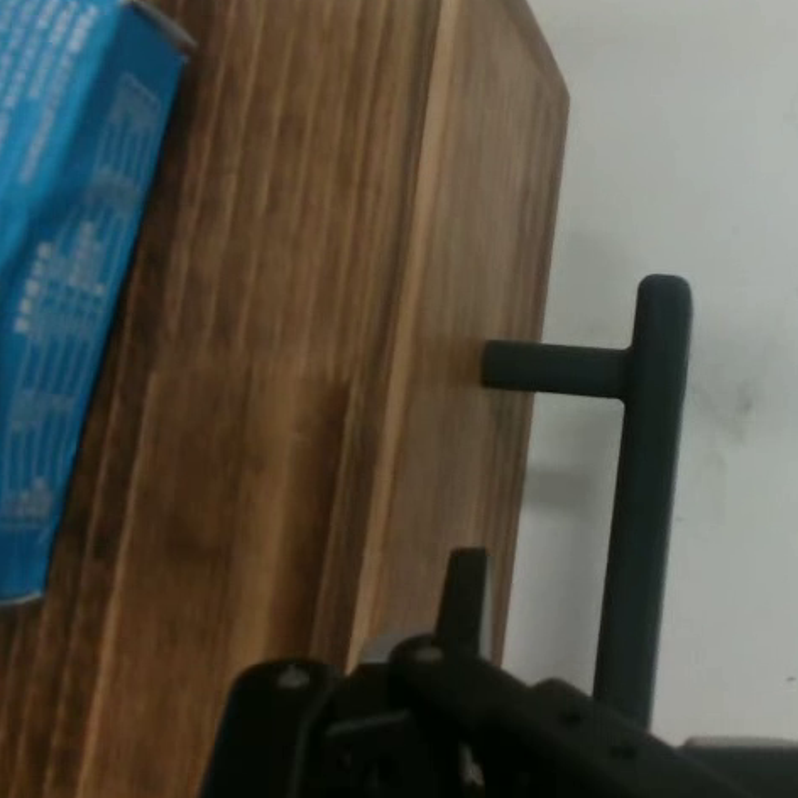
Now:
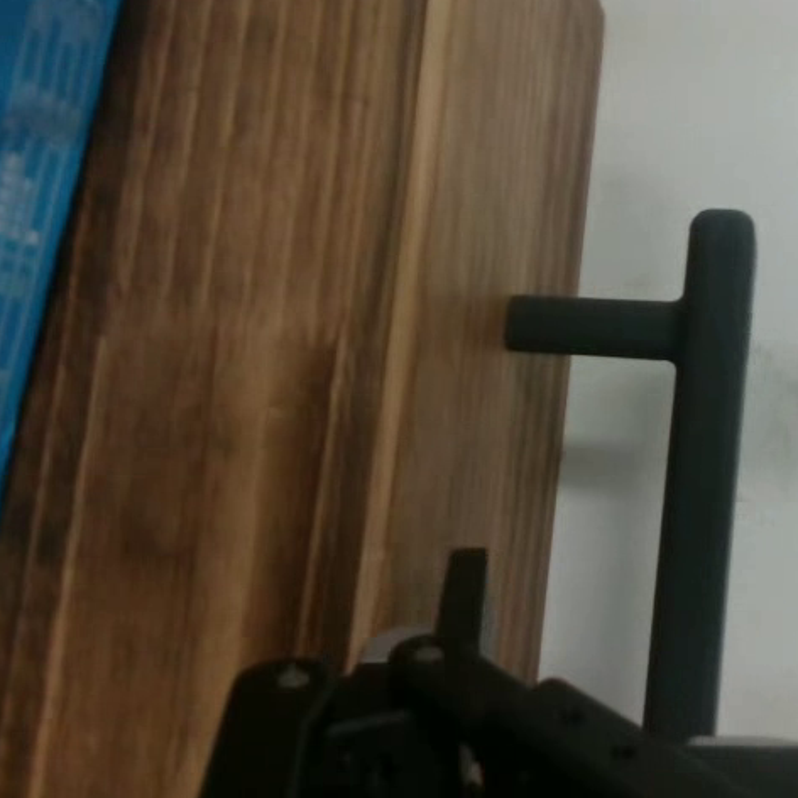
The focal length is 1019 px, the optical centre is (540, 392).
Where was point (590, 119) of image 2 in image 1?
[555, 186]
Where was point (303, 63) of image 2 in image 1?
[327, 154]
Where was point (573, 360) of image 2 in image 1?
[537, 396]
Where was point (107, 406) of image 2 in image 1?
[156, 429]
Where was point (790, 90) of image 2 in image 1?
[726, 168]
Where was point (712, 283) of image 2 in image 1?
[655, 335]
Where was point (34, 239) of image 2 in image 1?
[100, 290]
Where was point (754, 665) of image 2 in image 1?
[688, 662]
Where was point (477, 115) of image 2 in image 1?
[464, 194]
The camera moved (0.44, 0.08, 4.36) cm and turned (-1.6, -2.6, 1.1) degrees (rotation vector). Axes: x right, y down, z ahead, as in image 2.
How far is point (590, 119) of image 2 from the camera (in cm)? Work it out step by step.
Same point in image 1: (555, 186)
Lens distortion: small
With the camera's turn undone = (555, 186) rotated by (1.6, 2.6, -1.1) degrees = (597, 155)
Parallax in y = 155 - 119 = 36 px
Pixels from centre = 155 - 392 = -237 px
Depth = (focal length * move down - pixels from centre * move ahead) / parallax = (1019 * 0.08 - (-237) * 4.36) / 36 = (81.52 - (-1033.32)) / 36 = 1114.84 / 36 = 31.0 cm
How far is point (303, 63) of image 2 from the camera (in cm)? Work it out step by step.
Same point in image 1: (327, 154)
Lens distortion: small
With the camera's turn undone = (327, 154) rotated by (1.6, 2.6, -1.1) degrees = (369, 130)
Parallax in y = 130 - 63 = 67 px
Pixels from centre = 130 - 392 = -262 px
Depth = (focal length * move down - pixels from centre * move ahead) / parallax = (1019 * 0.08 - (-262) * 4.36) / 67 = (81.52 - (-1142.32)) / 67 = 1223.84 / 67 = 18.3 cm
